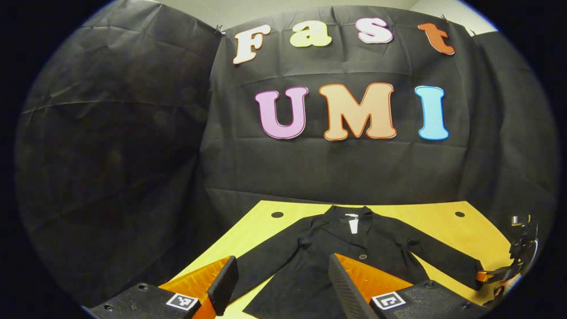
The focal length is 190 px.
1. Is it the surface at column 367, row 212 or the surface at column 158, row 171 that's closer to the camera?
The surface at column 367, row 212, it seems.
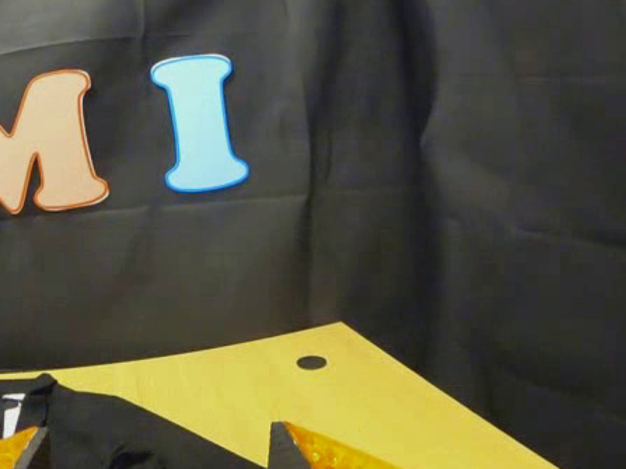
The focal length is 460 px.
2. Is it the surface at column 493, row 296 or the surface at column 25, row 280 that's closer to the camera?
The surface at column 25, row 280, it seems.
